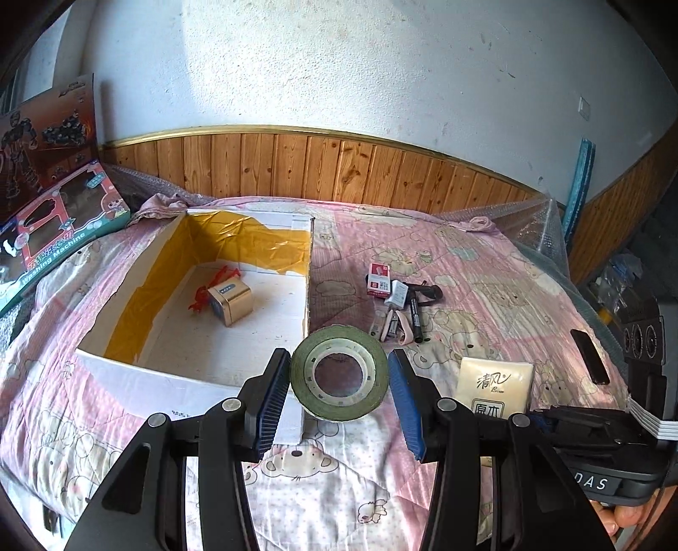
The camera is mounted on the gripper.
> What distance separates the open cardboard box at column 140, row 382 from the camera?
16.2 centimeters
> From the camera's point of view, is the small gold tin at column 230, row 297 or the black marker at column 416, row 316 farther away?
The black marker
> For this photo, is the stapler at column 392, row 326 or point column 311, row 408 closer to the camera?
Point column 311, row 408
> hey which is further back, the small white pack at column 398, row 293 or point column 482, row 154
Point column 482, row 154
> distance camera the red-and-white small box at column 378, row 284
43.4 centimeters
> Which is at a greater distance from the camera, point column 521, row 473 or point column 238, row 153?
Point column 238, row 153
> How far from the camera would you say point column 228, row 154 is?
61.9 centimeters
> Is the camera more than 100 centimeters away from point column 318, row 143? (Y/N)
N
